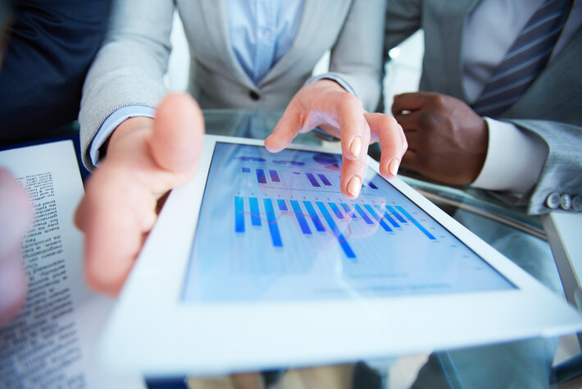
How far away from the viewer does the tablet screen sit? Round it. Say it as you would aloud. eight inches
Can you tell how far the white shirt cuff located at column 511, row 159 is from the camera? Round it. Say it as you would aloud. fourteen inches
Which one is closer up, the spot at pixel column 77, row 67 or the spot at pixel column 464, row 115? the spot at pixel column 77, row 67
Give me the depth of the spot at pixel column 343, row 66. Round it. Say it as you would aloud. eighteen inches
How far from the camera would you say the spot at pixel column 562, row 209 is? Round it. Say it as you would aloud. thirteen inches
How much is the distance from the white shirt cuff located at column 511, row 159 to the tablet screen located at column 317, row 235? Round it. Say it as you would aloud. eleven inches
